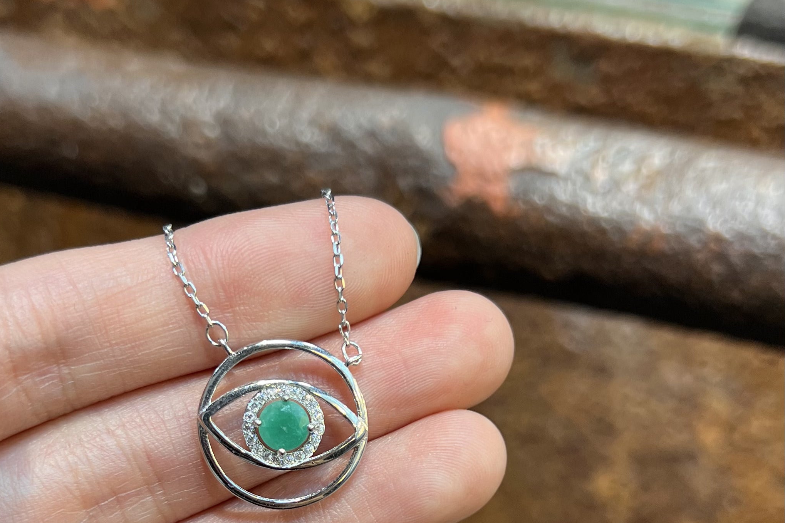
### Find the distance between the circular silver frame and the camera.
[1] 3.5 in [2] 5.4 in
2

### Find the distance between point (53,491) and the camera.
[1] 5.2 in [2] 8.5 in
1

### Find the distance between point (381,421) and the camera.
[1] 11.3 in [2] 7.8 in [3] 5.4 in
3

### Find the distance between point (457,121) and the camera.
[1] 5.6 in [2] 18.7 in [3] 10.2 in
1

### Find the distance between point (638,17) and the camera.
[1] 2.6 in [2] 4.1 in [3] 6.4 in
3

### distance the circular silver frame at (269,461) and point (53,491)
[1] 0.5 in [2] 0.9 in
2

